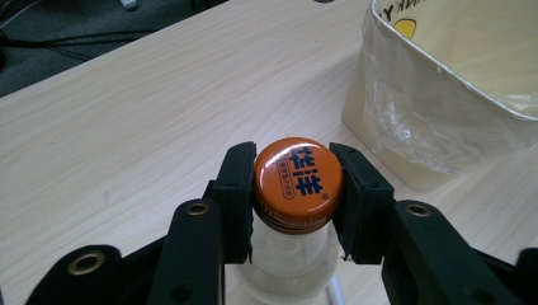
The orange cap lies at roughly 0.088 metres from the camera.
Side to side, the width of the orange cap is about 0.027 metres.
